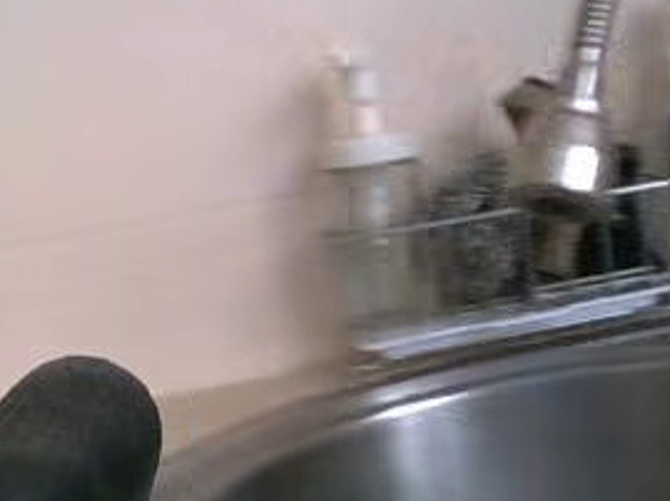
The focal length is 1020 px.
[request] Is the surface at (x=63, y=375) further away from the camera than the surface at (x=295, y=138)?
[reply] no
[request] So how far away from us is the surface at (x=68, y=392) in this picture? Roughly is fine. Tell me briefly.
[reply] Approximately 92 mm.
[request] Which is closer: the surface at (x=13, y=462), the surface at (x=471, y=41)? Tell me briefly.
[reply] The surface at (x=13, y=462) is nearer the lens.
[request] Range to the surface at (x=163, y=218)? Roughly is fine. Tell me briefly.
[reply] The depth is 617 mm.
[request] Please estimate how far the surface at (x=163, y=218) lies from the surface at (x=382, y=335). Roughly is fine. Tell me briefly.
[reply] Approximately 153 mm.
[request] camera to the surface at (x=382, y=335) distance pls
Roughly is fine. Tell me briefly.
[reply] Close to 572 mm.
